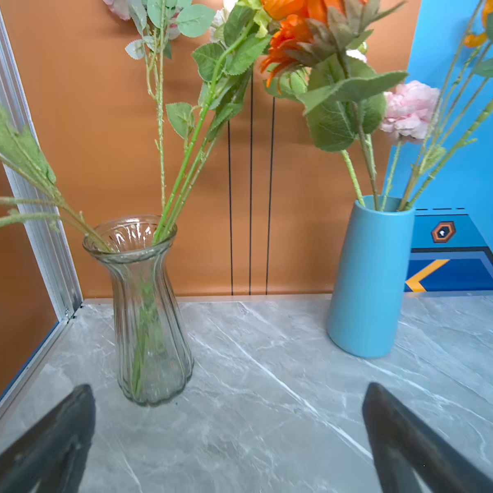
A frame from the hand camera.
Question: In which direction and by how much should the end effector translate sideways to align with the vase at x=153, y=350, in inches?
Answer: Left by 3.5in.

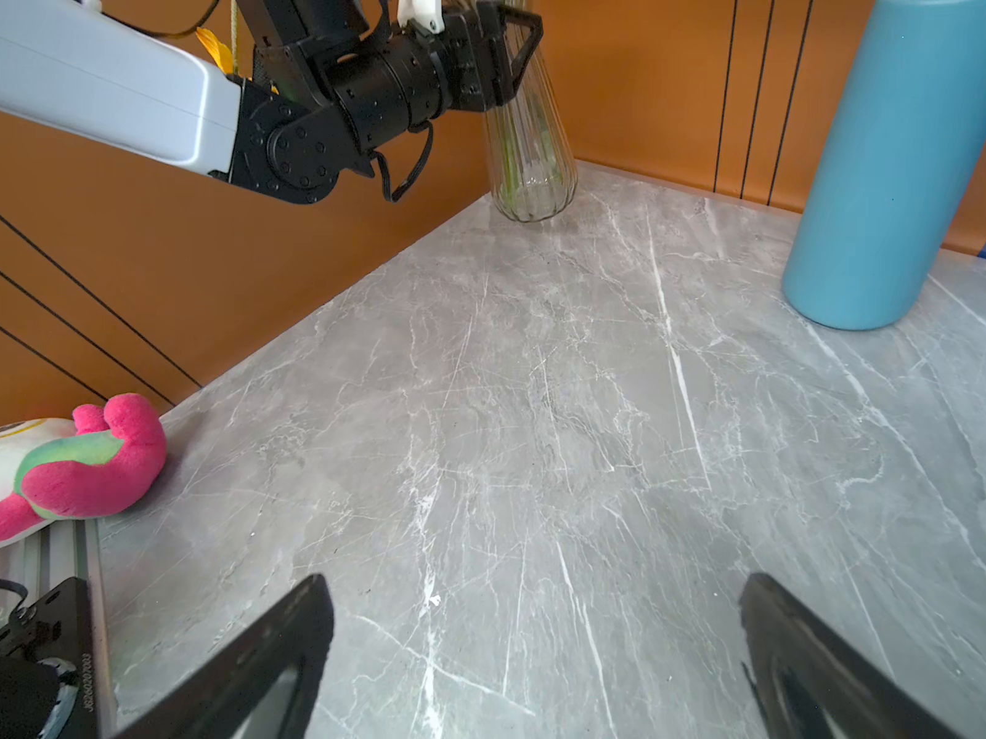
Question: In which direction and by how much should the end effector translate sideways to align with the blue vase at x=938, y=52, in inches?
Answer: Right by 8.8in.

